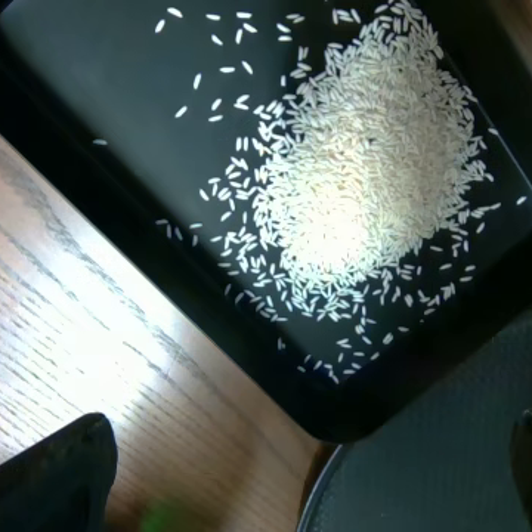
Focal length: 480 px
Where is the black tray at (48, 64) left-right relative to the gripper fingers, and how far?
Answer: 12.2 cm left
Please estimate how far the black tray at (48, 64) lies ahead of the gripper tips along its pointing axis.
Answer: about 16.4 cm
